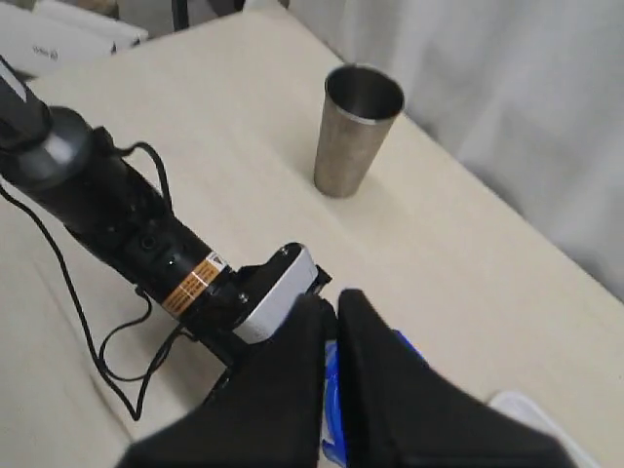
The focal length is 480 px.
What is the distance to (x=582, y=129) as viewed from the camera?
0.561 m

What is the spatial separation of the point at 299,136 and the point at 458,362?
370mm

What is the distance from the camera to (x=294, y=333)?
92mm

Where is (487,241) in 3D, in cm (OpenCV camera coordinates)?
(23.6, 3.6, 64.4)

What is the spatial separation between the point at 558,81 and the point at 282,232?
1.194ft

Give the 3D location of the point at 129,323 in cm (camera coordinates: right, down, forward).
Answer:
(-18.4, 11.0, 48.8)

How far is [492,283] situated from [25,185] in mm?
517

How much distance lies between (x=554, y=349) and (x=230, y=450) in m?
0.600

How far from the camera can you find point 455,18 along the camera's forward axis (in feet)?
2.003

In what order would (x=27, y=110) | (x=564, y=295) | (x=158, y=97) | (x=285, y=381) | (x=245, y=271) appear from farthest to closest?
(x=158, y=97)
(x=564, y=295)
(x=245, y=271)
(x=27, y=110)
(x=285, y=381)

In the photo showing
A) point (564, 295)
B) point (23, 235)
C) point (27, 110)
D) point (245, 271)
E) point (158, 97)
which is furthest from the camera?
point (158, 97)

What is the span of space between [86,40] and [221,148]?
0.753 metres

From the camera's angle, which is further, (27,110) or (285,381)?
(27,110)

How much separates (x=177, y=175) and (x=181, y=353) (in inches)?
9.39

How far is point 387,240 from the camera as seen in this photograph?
24.23 inches

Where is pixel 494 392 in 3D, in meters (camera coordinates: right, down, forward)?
(0.196, 0.190, 0.516)

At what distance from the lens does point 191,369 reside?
47.3cm

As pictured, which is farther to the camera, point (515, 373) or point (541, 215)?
point (541, 215)

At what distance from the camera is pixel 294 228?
60.1cm

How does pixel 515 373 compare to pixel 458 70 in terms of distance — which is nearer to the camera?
pixel 515 373

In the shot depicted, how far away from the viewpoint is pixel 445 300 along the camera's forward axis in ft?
1.889

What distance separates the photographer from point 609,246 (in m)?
0.609

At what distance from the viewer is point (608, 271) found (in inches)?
24.77
